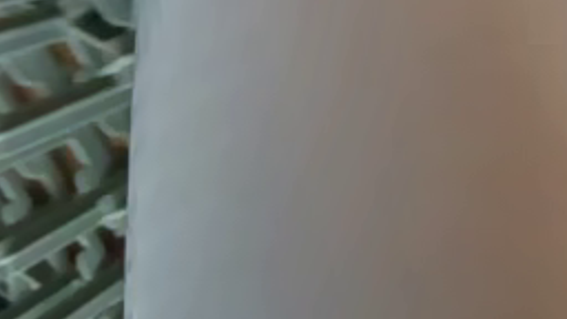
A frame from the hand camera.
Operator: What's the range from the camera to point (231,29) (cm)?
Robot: 8.0
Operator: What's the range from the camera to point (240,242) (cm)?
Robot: 7.1
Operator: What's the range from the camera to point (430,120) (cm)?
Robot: 7.0
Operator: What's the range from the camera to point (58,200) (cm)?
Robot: 38.5
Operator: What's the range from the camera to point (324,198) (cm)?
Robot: 6.9
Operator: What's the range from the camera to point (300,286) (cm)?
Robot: 6.8
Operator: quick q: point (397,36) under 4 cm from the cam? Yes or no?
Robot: no
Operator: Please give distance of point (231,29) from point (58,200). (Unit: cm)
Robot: 32.5
